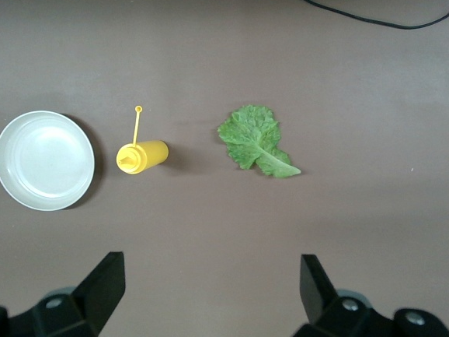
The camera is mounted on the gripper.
If you stood facing the lens, would the green lettuce leaf be on your right compared to the yellow squeeze bottle located at (137, 157)?
No
From the camera's view, to catch the yellow squeeze bottle located at (137, 157) before it topples sideways into the green lettuce leaf, put the support on its left or right side?
Right
